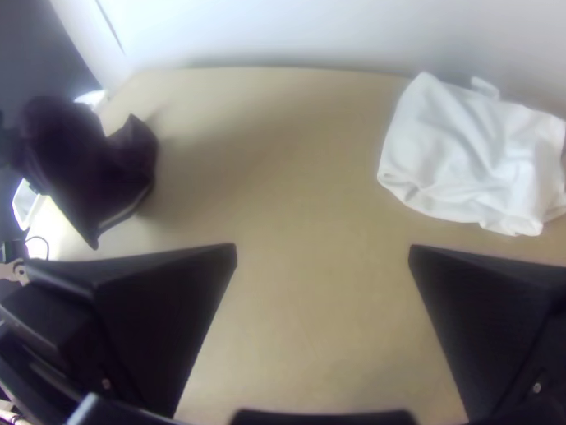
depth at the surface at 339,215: 15.1in
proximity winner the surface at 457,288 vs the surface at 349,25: the surface at 457,288
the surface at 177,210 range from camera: 18.3in
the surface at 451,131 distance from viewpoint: 13.1in
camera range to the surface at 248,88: 22.6in
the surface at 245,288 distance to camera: 14.6in
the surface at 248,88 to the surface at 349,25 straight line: 12.5in
